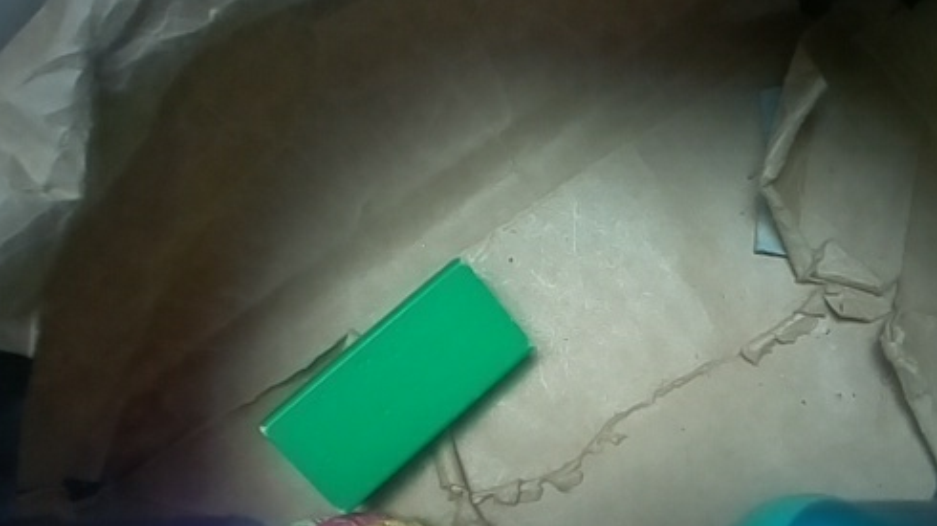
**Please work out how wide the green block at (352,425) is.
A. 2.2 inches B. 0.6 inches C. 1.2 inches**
C

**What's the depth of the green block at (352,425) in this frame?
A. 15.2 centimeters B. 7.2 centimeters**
A

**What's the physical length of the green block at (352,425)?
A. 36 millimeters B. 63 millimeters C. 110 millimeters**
B

